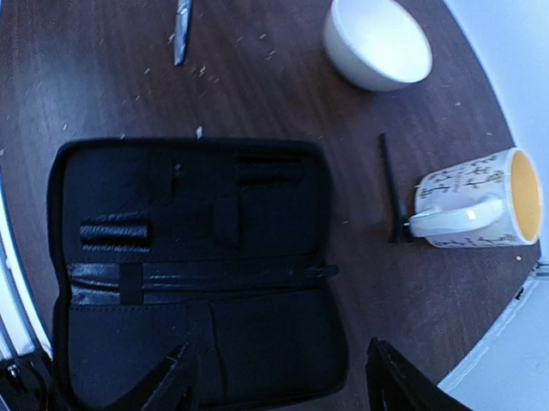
> Locate the white mug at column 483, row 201 relative to the gripper fingertips. Express the answer as x, y, z in millimetres on the camera axes x right, y down, z forward.
(159, -56, 97)
